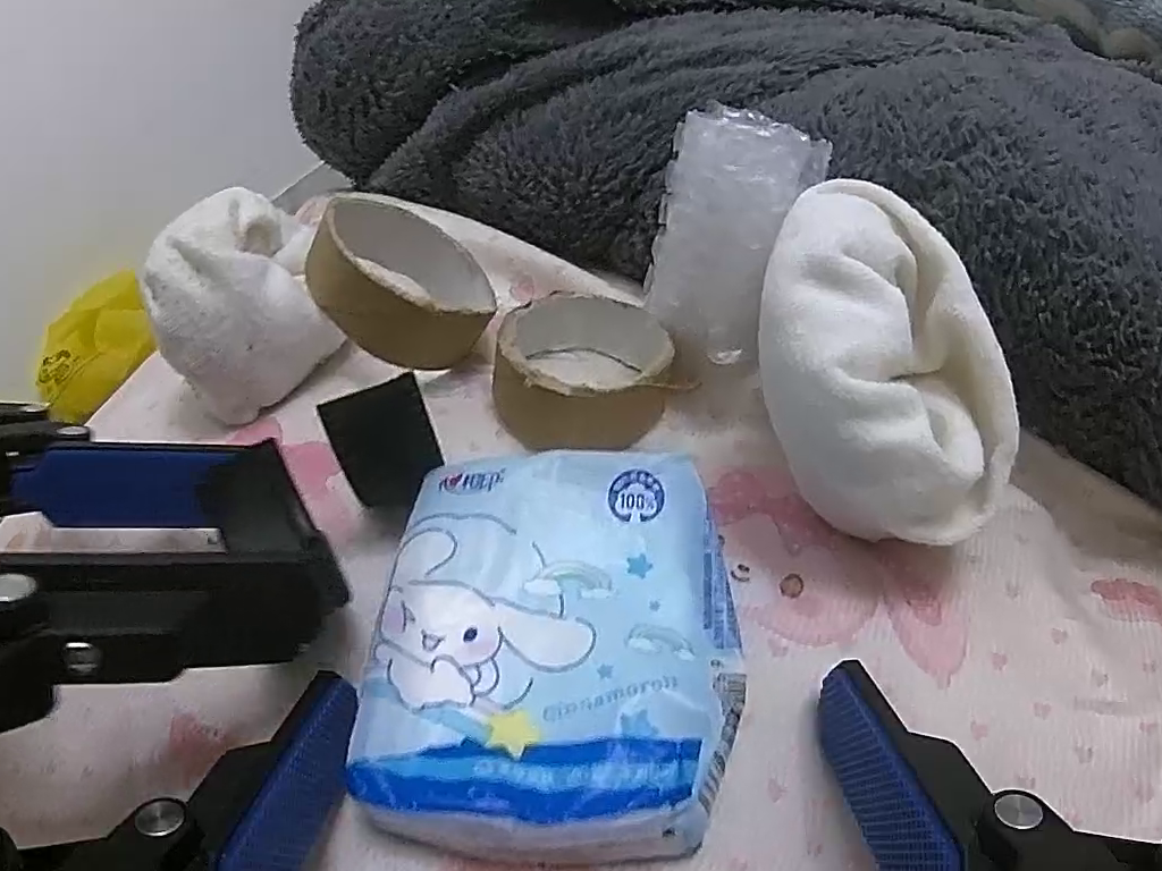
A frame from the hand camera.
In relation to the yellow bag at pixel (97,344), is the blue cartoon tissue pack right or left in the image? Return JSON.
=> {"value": "right"}
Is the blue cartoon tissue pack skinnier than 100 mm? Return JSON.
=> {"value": true}
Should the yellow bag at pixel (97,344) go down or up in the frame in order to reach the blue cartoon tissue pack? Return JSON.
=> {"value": "down"}
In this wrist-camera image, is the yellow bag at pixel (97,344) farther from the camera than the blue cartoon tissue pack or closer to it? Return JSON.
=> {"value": "farther"}
